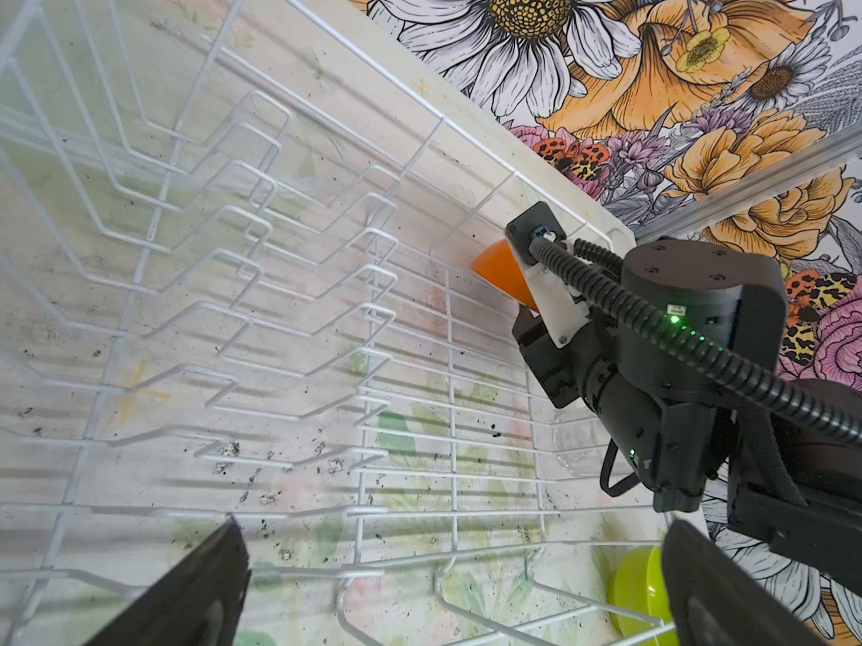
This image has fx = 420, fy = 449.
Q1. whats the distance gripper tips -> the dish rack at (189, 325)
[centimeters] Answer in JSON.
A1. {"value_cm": 23.4}

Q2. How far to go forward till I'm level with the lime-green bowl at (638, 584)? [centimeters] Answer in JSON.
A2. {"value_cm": 19.9}

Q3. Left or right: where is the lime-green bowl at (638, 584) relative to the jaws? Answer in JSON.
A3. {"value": "right"}

